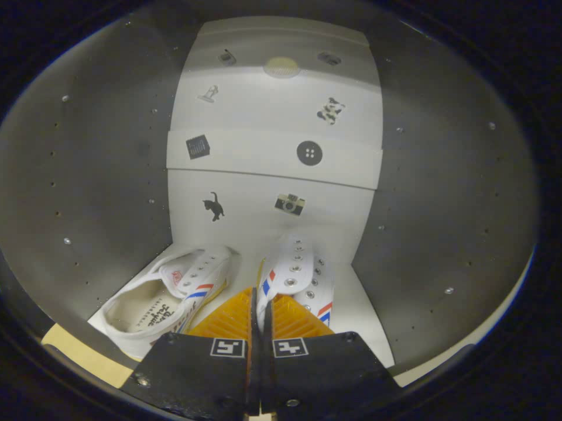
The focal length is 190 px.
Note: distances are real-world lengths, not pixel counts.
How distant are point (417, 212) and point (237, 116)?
27.2 centimetres

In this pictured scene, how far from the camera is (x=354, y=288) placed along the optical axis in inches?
9.36

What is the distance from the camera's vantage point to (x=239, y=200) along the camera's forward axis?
0.27m

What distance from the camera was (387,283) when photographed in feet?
0.63

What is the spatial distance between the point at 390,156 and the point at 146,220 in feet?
1.22

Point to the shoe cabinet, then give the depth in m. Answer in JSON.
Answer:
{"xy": [110, 175], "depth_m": 0.145}

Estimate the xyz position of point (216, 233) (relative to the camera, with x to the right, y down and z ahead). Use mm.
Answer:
(-102, 43, 289)

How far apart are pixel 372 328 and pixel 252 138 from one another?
321 millimetres

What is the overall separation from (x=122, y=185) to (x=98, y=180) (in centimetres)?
4.2

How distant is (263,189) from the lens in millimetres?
265

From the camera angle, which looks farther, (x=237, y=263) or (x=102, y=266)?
(x=237, y=263)

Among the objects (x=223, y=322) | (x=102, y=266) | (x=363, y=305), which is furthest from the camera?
(x=363, y=305)

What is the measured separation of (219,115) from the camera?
23.2cm

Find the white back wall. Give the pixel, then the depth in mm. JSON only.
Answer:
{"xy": [257, 217], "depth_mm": 278}

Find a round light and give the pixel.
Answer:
(281,66)

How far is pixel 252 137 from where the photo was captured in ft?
0.80

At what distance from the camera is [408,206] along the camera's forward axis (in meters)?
0.19

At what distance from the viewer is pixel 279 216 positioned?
0.909 feet

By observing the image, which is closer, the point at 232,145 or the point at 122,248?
the point at 122,248

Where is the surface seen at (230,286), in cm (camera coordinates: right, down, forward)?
(-6.2, 11.4, 21.9)

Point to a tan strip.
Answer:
[75,351]
